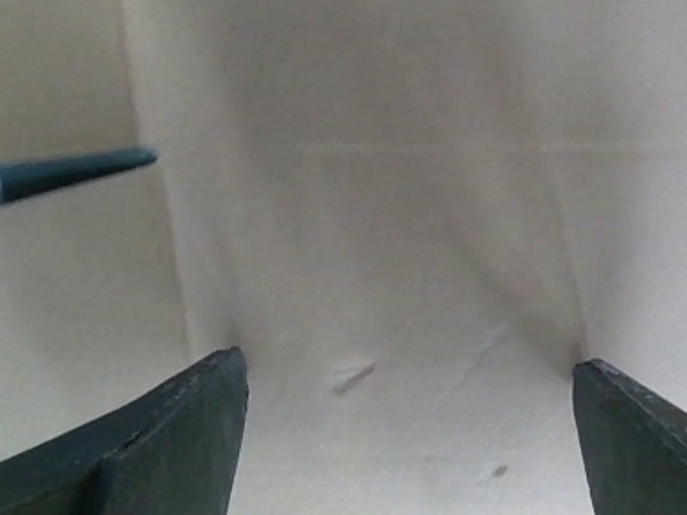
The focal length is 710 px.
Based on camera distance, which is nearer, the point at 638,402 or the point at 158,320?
the point at 638,402

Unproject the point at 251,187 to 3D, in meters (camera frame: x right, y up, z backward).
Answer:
(-0.018, 0.014, -0.142)

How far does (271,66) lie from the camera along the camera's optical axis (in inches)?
5.20

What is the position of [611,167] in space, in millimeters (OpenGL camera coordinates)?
(51, 17, -132)

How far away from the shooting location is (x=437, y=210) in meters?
0.14

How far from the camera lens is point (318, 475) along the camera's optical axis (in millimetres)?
166

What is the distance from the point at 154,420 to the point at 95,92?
67 millimetres

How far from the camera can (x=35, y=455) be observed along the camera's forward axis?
92 mm

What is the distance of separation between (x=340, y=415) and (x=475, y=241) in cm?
5.1

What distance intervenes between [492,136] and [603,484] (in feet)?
0.22

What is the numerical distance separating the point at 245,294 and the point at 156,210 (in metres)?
0.02

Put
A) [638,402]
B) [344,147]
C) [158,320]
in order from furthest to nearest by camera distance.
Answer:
1. [158,320]
2. [344,147]
3. [638,402]

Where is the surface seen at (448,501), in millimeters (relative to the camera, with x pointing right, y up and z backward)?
(25, -58, -164)

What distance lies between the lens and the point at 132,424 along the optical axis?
0.336 feet

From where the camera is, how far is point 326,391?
6.19 inches

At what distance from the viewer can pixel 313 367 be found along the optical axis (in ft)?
0.51

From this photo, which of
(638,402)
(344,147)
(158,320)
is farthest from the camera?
(158,320)

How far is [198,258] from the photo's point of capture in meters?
0.15

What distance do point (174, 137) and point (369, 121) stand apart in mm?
37

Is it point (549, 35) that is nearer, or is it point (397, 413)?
point (549, 35)

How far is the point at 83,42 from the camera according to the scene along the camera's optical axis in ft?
0.44

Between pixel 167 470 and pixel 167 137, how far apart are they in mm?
65

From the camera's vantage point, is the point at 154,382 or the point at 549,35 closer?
the point at 549,35
